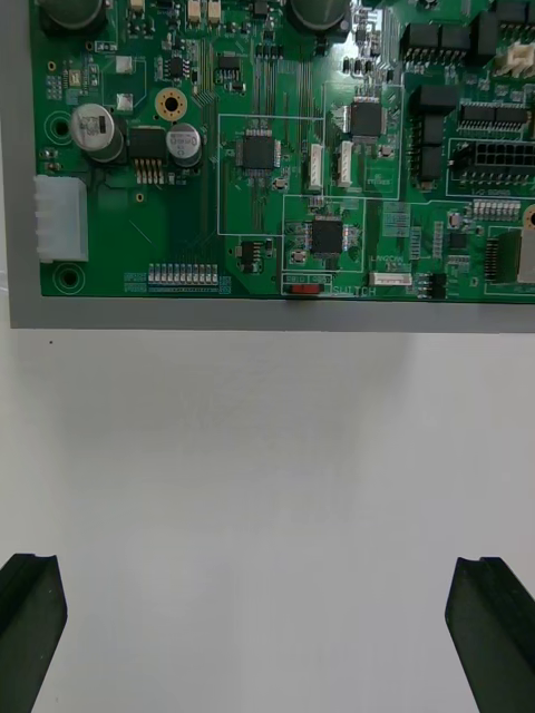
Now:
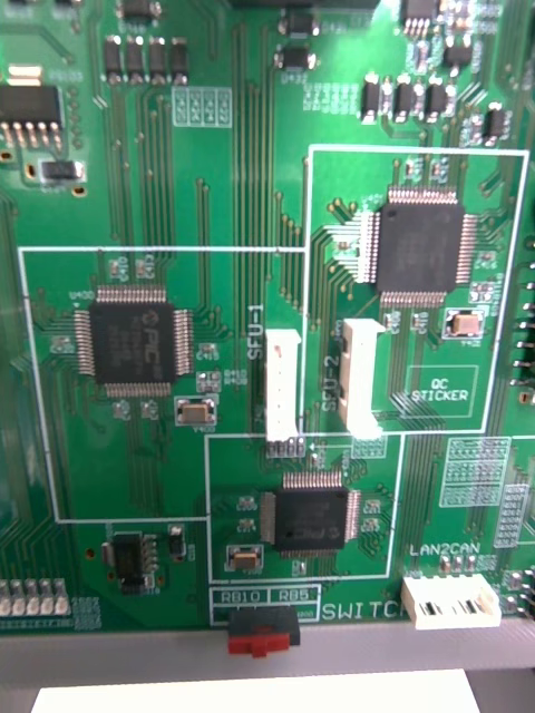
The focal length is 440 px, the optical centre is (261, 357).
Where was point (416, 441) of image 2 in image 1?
[370, 202]
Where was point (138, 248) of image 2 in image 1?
[262, 116]
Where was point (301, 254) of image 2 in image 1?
[322, 120]
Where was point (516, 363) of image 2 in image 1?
[408, 169]
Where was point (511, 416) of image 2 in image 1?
[409, 193]
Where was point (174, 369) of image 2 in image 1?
[273, 164]
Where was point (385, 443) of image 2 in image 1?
[357, 202]
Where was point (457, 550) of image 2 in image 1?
[392, 259]
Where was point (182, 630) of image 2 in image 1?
[267, 297]
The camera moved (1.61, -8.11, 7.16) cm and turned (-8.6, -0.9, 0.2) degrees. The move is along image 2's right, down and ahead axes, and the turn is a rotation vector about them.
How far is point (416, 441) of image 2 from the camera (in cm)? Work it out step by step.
In image 1: (370, 202)
Lens distortion: small
Without the rotation = (370, 202) rotated by (8.6, 0.9, -0.2) degrees = (384, 122)
Shift in y = 122 − 441 = -319 px
Pixels from centre = 122 − 357 = -235 px
Depth = (focal length × move down − pixels from centre × move ahead) ÷ shift = (440 × (-8.11) − (-235) × 7.16) ÷ (-319) = (-3568.4 − (-1682.6)) ÷ (-319) = -1885.8 ÷ (-319) = 5.9 cm
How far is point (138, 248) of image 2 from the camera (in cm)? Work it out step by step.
In image 1: (262, 116)
Lens distortion: small
Without the rotation = (262, 116) rotated by (8.6, 0.9, -0.2) degrees = (268, 22)
Shift in y = 22 − 248 = -226 px
Pixels from centre = 22 − 357 = -335 px
Depth = (focal length × move down − pixels from centre × move ahead) ÷ shift = (440 × (-8.11) − (-335) × 7.16) ÷ (-226) = (-3568.4 − (-2398.6)) ÷ (-226) = -1169.8 ÷ (-226) = 5.2 cm
